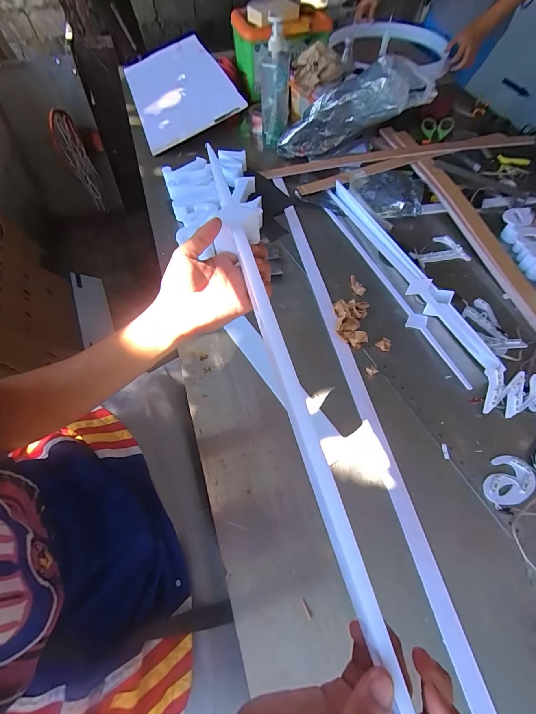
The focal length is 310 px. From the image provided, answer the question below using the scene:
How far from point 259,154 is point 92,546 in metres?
1.251

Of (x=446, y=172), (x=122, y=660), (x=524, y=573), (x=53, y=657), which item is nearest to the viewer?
(x=53, y=657)

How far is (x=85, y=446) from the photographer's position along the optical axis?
1.479 ft

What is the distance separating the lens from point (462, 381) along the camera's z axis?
594 mm

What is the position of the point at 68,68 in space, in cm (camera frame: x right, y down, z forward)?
(-115.6, -167.4, 178.5)

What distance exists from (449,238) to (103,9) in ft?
7.864

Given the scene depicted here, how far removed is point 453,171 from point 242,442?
915mm

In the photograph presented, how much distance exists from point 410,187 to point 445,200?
10.1 centimetres

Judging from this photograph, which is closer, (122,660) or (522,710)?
(122,660)

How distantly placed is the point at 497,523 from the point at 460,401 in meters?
0.200

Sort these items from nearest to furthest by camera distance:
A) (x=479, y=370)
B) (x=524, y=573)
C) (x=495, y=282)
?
1. (x=524, y=573)
2. (x=479, y=370)
3. (x=495, y=282)

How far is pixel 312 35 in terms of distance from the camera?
101.2 cm

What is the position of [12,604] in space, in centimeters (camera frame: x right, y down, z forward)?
(-17.9, 17.4, 21.6)

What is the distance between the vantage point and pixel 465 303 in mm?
676

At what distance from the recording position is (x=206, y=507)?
486 mm

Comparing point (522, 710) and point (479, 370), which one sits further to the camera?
point (479, 370)

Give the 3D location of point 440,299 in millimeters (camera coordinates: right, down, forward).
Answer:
(358, -119, 640)

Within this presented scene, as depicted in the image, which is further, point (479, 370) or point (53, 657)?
point (479, 370)

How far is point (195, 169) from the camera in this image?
87.1cm

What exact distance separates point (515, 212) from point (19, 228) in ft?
6.528

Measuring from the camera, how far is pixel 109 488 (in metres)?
0.413

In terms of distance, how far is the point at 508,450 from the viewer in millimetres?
523

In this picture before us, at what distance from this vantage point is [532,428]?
1.770ft
